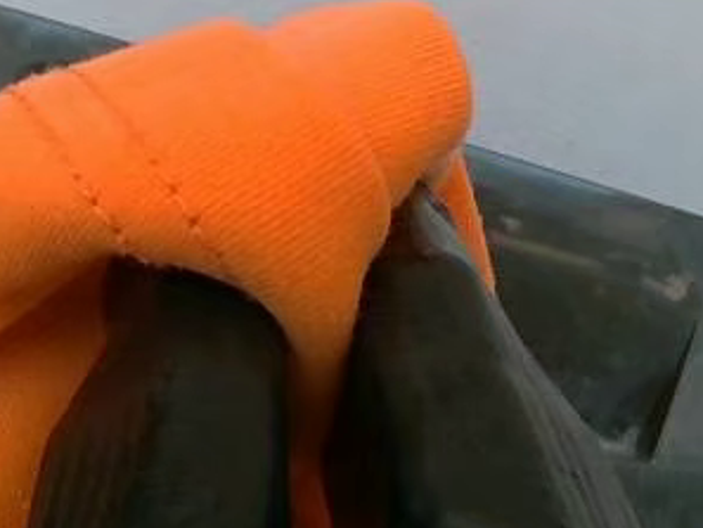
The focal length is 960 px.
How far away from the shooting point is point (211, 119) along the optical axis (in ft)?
0.224

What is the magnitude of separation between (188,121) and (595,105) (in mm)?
535

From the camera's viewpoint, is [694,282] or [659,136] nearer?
[694,282]

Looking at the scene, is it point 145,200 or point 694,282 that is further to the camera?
point 694,282

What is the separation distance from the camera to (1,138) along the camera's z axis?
71mm

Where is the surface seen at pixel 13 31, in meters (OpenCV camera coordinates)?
(-0.156, -0.107, 0.418)

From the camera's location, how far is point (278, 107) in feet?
0.230

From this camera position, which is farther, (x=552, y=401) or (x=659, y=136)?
(x=659, y=136)

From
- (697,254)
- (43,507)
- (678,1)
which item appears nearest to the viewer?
(43,507)

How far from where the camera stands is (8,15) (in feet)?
1.373

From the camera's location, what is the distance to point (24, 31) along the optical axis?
41.6 cm

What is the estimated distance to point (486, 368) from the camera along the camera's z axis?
0.065m

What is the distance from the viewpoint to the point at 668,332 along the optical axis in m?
0.406

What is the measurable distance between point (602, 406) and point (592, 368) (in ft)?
0.056

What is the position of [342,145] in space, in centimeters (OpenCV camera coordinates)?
(-0.1, -0.9, 7.1)

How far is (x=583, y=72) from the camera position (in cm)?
57.0

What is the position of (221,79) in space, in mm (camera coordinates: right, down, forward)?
(-10, -14, 71)

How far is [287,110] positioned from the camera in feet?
0.230

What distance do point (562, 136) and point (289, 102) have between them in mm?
527

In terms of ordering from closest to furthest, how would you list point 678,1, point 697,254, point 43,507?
point 43,507 < point 697,254 < point 678,1

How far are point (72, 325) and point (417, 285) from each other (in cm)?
3.3

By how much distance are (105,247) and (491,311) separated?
0.092ft
